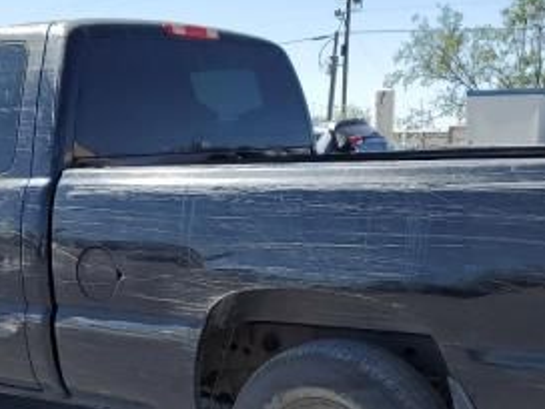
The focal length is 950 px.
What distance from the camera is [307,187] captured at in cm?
310

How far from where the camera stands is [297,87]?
5.22 meters

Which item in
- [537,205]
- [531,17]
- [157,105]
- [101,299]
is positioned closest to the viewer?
[537,205]

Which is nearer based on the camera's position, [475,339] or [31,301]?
[475,339]

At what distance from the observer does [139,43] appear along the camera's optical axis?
13.9 feet

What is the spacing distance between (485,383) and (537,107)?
23.2m

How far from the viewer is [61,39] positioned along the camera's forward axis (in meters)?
3.95

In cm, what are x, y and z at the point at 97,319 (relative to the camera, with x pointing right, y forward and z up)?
(-68, 361, -44)

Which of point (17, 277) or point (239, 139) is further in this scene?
point (239, 139)

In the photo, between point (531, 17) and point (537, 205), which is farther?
point (531, 17)

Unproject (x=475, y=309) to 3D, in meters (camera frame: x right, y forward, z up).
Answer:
(0.61, 2.83, -0.32)

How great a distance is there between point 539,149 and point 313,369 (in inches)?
68.9

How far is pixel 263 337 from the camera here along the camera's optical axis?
359 cm

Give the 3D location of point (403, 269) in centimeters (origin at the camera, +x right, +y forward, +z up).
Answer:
(40, 292, -20)

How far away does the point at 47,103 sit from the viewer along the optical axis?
389 centimetres

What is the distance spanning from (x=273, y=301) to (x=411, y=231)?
0.62 meters

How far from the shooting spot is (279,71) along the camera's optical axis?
5109mm

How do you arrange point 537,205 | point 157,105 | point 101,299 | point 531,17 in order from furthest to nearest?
point 531,17
point 157,105
point 101,299
point 537,205

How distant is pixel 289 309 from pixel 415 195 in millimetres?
648

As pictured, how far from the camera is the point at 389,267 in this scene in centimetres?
294

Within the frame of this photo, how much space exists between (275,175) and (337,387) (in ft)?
2.41

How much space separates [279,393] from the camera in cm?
322

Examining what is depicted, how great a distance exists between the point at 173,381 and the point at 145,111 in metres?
1.30
